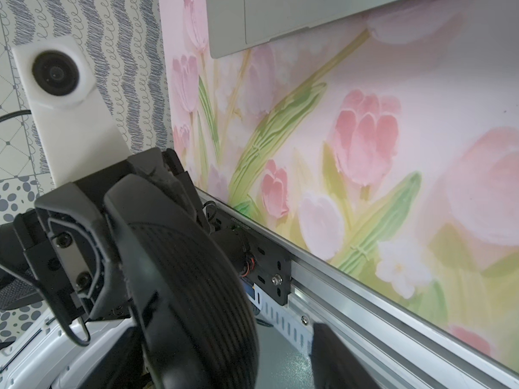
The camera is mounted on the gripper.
What distance is the black oval mouse from the camera at? Give it in cm. Number only.
Answer: 7.1
Before approaching the black oval mouse, how far must I move horizontally and vertically to be lined up? Give it in cm. Number only. Positive means right and down.
Answer: -0.7, -3.0
